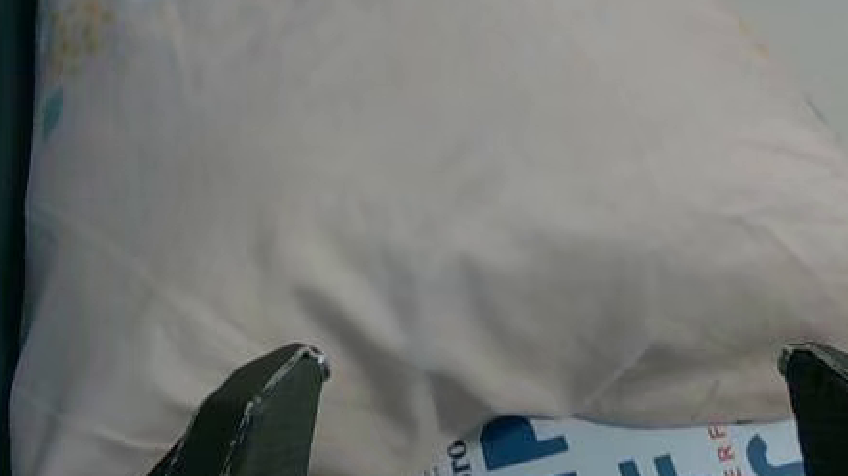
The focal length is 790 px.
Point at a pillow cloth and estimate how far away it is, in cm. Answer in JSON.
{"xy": [398, 98], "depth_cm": 31.2}
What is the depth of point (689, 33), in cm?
37.4
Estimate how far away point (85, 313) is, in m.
0.278
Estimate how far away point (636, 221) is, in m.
0.299
